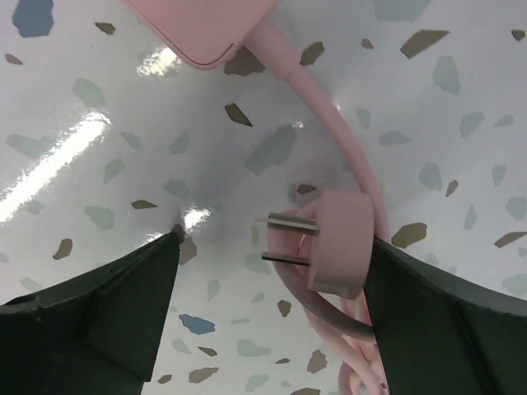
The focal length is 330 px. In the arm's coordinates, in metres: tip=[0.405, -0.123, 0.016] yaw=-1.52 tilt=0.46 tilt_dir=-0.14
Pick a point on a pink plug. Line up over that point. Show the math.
Pink plug: pixel (333, 243)
Spot straight below the gripper: (267, 241)
Offset right in the picture ≈ 0.020 m
Offset up in the picture ≈ 0.019 m
Picture right, in the arm's axes = (cos(yaw), sin(yaw)) = (cos(-1.52), sin(-1.52)) = (0.051, -0.999)
Picture up, in the arm's axes = (-sin(yaw), cos(yaw)) = (0.999, 0.051)
Move = offset right × picture right + offset up × picture up = 0.020 × (0.051, -0.999) + 0.019 × (0.999, 0.051) = (0.020, -0.019) m
Goal = tip + move = (0.405, -0.123) + (0.020, -0.019) = (0.425, -0.142) m
Distance to move = √(0.020² + (-0.019)²) = 0.028 m
Already lined up (within 0.02 m)? 0.028 ≥ 0.02, so no
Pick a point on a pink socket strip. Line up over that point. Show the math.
Pink socket strip: pixel (206, 30)
Spot straight below the gripper: (267, 241)
Offset right in the picture ≈ -0.019 m
Offset up in the picture ≈ 0.084 m
Picture right, in the arm's axes = (cos(yaw), sin(yaw)) = (cos(-1.52), sin(-1.52)) = (0.051, -0.999)
Picture up, in the arm's axes = (-sin(yaw), cos(yaw)) = (0.999, 0.051)
Move = offset right × picture right + offset up × picture up = -0.019 × (0.051, -0.999) + 0.084 × (0.999, 0.051) = (0.083, 0.023) m
Goal = tip + move = (0.405, -0.123) + (0.083, 0.023) = (0.488, -0.100) m
Distance to move = √(0.083² + 0.023²) = 0.086 m
Already lined up (within 0.02 m)? 0.086 ≥ 0.02, so no
